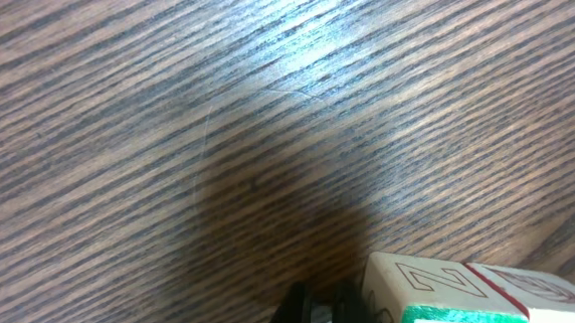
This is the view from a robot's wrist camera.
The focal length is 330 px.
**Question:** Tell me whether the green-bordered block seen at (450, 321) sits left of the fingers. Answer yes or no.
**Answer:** No.

